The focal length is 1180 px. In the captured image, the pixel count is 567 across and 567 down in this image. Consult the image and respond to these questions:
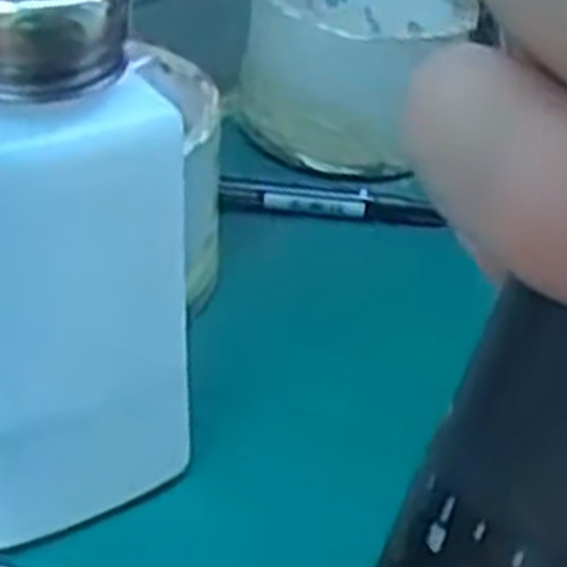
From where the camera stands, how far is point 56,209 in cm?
23.7

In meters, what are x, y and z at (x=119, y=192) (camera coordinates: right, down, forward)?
(-0.033, -0.018, 0.242)

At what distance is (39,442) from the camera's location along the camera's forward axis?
0.864 ft

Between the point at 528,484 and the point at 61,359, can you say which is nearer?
the point at 528,484

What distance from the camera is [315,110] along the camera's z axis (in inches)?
16.12

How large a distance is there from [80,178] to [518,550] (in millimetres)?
148

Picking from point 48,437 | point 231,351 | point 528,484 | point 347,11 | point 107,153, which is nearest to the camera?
point 528,484

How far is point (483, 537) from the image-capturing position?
0.112 meters

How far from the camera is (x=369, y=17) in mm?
464

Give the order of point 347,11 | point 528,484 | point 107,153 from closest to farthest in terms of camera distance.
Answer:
point 528,484, point 107,153, point 347,11

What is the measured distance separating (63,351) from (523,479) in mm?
162

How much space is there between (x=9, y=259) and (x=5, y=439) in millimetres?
43

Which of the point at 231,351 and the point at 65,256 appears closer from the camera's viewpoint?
the point at 65,256

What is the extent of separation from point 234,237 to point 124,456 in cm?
12.9

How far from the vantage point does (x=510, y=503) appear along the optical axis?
0.110 meters

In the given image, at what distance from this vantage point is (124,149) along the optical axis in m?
0.237

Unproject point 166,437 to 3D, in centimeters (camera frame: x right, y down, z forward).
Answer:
(-2.8, 3.7, 28.7)

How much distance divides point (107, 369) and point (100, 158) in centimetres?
5.4

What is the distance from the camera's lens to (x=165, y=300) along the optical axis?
26.6 cm

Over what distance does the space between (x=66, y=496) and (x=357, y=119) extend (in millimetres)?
180

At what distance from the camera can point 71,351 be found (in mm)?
257

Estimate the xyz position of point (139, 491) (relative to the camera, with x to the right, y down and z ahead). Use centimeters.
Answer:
(-3.4, 5.0, 28.9)

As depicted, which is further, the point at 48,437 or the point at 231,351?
the point at 231,351
